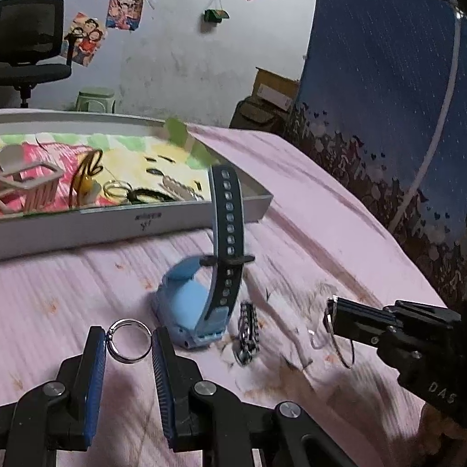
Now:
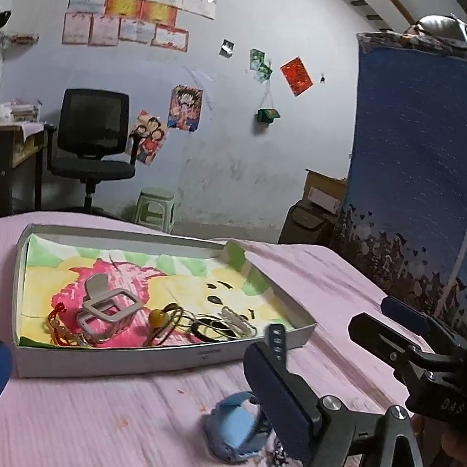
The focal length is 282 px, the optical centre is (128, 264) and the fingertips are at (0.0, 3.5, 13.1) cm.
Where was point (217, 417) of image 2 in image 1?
[165, 293]
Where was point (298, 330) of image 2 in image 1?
[251, 199]
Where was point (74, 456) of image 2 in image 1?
out of view
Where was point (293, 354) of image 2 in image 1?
[250, 228]
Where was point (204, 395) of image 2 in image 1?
[148, 268]
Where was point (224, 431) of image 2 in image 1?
[176, 309]
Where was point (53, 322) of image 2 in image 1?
out of view
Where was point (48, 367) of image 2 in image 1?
out of view
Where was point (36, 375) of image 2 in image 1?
out of view
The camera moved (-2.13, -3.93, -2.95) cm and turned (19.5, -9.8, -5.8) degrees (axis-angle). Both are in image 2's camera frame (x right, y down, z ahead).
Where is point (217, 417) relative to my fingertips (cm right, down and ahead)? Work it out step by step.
Same point in image 1: (165, 293)
Lens distortion: too large to triangulate
Depth ~ 19.1 cm
Right of the camera ~ 7.0 cm
Down from the camera ~ 12.1 cm
Offset = (right, down, depth) - fingertips = (7.0, 12.1, 19.1) - (0.0, 3.5, 13.1) = (7.0, 8.6, 6.0) cm
Between the fingers? no
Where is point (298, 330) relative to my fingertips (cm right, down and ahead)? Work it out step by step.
Same point in image 1: (251, 199)
Lens distortion: too large to triangulate
Depth ~ 27.4 cm
Right of the camera ~ 19.5 cm
Down from the camera ~ 7.5 cm
Offset = (right, down, depth) - fingertips = (19.5, 7.5, 27.4) - (0.0, 3.5, 13.1) = (19.5, 4.0, 14.3) cm
Between the fingers? no
